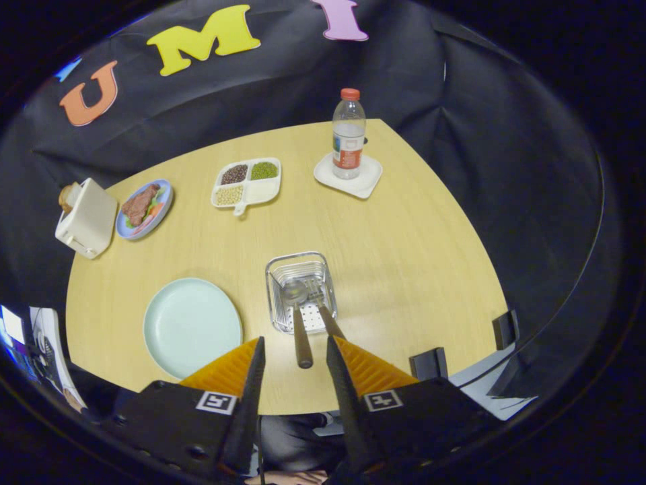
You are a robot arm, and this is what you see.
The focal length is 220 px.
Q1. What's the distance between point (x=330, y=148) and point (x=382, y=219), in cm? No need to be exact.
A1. 27 centimetres

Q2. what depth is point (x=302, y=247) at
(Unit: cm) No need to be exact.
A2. 37 centimetres

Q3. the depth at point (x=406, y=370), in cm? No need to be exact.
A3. 25 centimetres

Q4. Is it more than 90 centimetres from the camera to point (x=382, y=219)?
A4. No

